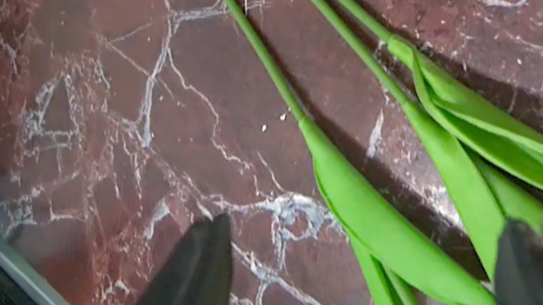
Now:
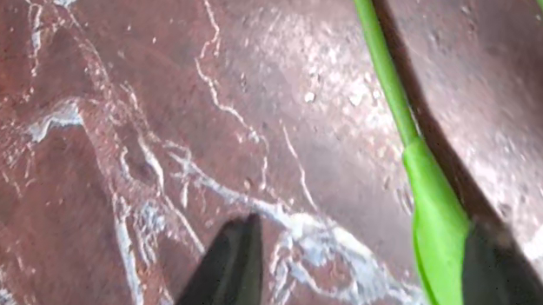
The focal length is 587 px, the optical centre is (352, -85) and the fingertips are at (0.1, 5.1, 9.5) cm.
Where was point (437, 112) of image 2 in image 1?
[317, 102]
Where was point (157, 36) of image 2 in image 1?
[192, 136]
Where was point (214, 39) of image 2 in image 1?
[217, 122]
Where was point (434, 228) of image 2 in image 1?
[319, 157]
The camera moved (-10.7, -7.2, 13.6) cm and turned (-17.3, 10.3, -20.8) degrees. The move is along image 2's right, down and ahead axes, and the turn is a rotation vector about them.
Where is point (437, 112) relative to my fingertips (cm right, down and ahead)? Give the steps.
Same point in image 1: (317, 102)
Lens distortion: small
Without the rotation = (317, 102) rotated by (17.3, -10.3, 20.8) degrees = (182, -118)
Disparity in x = 182 − 437 = -255 px
Pixels from centre = 182 − 352 = -170 px
Depth = (focal length × move right − pixels from centre × move ahead) ÷ disparity = (587 × (-10.7) − (-170) × 13.6) ÷ (-255) = (-6280.9 − (-2312)) ÷ (-255) = -3968.9 ÷ (-255) = 15.6 cm
Right of the camera ≈ 2.3 cm
Down from the camera ≈ 4.9 cm
From the fingertips = (right, down, depth) − fingertips = (2.3, 4.9, 15.6) − (0.1, 5.1, 9.5) = (2.2, -0.2, 6.1) cm
Between the fingers? no
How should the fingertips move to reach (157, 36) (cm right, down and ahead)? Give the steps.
Same point in image 1: (192, 136)
Lens distortion: small, but non-square pixels can throw off triangulation
Depth ≈ 20.1 cm
Right of the camera ≈ -6.7 cm
Down from the camera ≈ 3.9 cm
From the fingertips = (right, down, depth) − fingertips = (-6.7, 3.9, 20.1) − (0.1, 5.1, 9.5) = (-6.8, -1.2, 10.6) cm
Between the fingers? no
